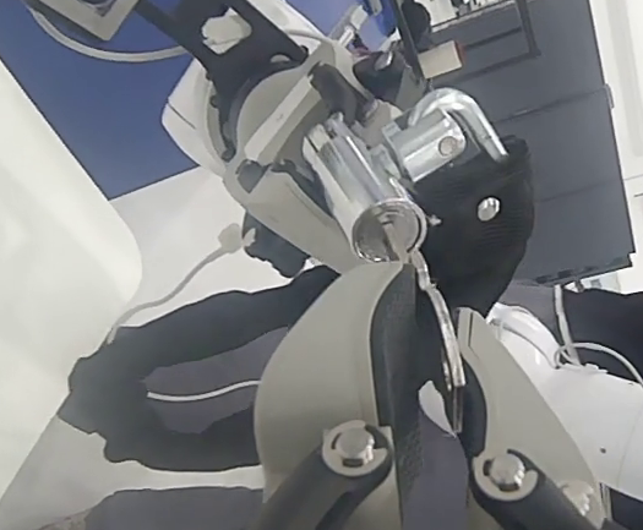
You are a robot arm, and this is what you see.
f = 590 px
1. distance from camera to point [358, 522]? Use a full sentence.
From where the picture was taken, point [358, 522] is about 0.08 m away.
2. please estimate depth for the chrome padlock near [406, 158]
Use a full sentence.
Judging by eye, the chrome padlock near [406, 158] is 0.17 m from the camera.
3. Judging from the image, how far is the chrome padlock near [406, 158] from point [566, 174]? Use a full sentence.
The chrome padlock near [406, 158] and point [566, 174] sit about 4.93 m from each other.
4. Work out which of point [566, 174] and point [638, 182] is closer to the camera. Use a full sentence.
Of point [638, 182] and point [566, 174], the one nearer the lens is point [566, 174].
